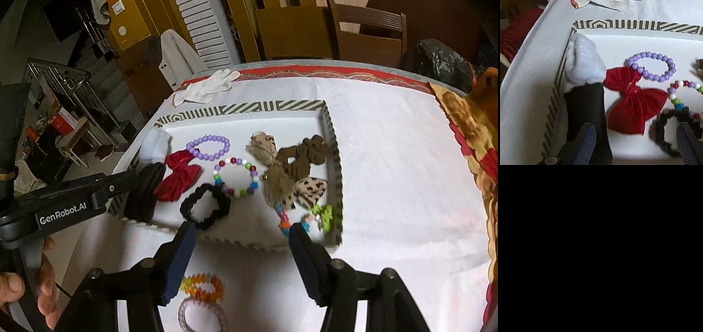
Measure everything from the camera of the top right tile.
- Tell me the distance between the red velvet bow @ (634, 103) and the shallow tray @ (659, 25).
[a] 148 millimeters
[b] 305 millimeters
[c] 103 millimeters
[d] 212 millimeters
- a
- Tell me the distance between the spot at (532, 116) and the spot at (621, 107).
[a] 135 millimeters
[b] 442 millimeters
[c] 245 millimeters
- a
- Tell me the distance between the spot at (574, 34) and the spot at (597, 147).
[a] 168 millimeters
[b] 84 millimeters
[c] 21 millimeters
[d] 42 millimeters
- a
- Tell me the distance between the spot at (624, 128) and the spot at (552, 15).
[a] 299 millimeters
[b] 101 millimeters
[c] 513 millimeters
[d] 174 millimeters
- a
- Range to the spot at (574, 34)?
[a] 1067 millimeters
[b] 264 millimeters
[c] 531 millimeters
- b
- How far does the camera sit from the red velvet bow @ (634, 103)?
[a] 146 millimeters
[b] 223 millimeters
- b
